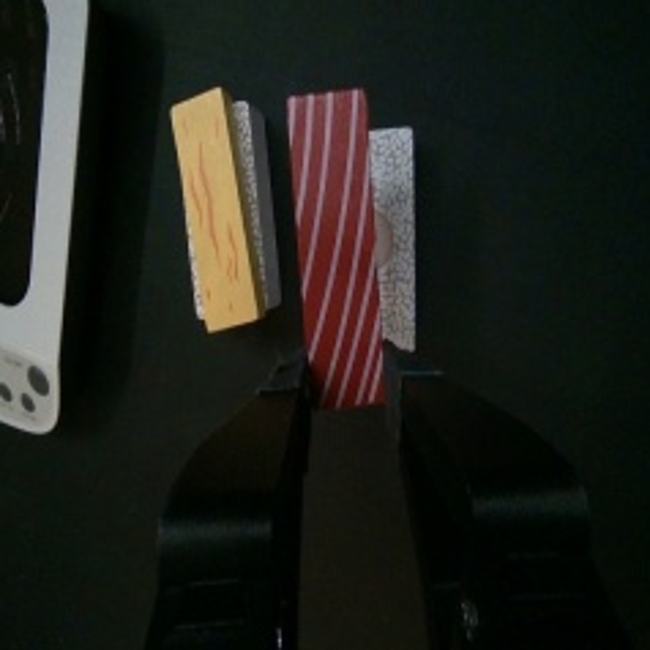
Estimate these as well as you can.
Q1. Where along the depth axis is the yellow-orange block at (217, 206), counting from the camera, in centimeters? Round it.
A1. around 18 centimeters

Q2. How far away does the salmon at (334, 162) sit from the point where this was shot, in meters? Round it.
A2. around 0.13 meters

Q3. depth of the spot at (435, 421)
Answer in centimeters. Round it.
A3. around 9 centimeters

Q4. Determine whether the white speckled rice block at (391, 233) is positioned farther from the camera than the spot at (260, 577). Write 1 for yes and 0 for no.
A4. 1

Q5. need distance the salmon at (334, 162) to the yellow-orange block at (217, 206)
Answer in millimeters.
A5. around 74 millimeters

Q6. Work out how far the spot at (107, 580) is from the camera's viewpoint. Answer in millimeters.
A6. around 257 millimeters

